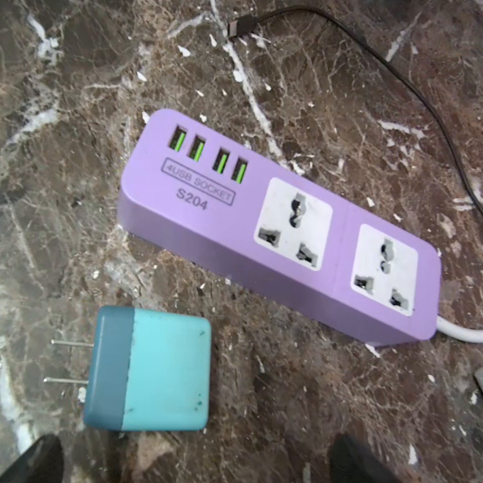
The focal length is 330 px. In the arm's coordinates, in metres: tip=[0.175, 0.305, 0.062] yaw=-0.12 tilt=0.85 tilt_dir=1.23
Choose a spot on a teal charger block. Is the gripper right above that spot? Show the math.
Teal charger block: pixel (150, 374)
Where the gripper would land: (173, 437)
Offset right in the picture ~ -0.010 m
Offset up in the picture ~ 0.020 m
Picture right, in the arm's axes = (cos(yaw), sin(yaw)) = (cos(-0.12), sin(-0.12)) = (0.993, -0.120)
Picture up, in the arm's axes = (-sin(yaw), cos(yaw)) = (0.120, 0.993)
Move = offset right * picture right + offset up * picture up = -0.010 * (0.993, -0.120) + 0.020 * (0.120, 0.993) = (-0.008, 0.021) m
Target = tip + move = (0.175, 0.305) + (-0.008, 0.021) = (0.167, 0.326) m
Distance to move = sqrt((-0.008)**2 + 0.021**2) = 0.022 m
Lined up (within 0.02 m)? 0.022 >= 0.02, so no
